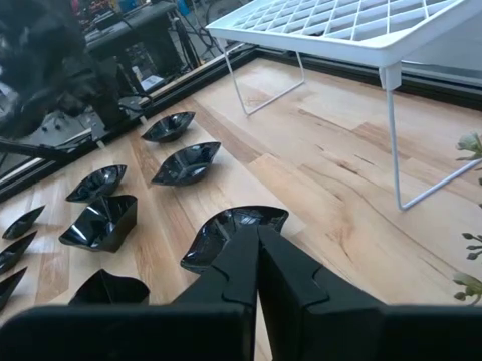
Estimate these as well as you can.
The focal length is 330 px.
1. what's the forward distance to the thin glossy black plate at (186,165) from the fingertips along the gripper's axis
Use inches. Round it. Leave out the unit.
14
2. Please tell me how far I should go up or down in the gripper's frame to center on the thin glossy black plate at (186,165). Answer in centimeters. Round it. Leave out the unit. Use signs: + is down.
9
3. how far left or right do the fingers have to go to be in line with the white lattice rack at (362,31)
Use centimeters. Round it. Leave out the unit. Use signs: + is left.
-10
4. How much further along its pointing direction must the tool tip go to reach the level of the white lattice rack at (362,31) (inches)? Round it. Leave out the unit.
7
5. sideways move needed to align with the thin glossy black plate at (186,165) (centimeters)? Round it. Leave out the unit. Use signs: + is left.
7
